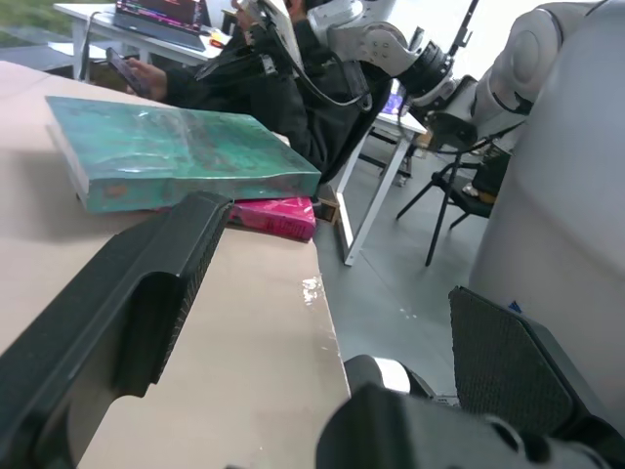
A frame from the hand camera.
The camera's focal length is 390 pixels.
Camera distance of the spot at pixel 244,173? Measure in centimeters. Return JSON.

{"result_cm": 37.1}

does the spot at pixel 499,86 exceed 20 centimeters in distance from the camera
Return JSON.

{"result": true}

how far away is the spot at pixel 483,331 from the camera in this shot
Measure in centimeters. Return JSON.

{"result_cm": 9.0}

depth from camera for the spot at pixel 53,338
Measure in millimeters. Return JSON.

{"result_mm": 52}

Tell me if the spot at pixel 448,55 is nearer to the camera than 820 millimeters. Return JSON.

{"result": true}

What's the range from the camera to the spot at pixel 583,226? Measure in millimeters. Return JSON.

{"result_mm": 258}

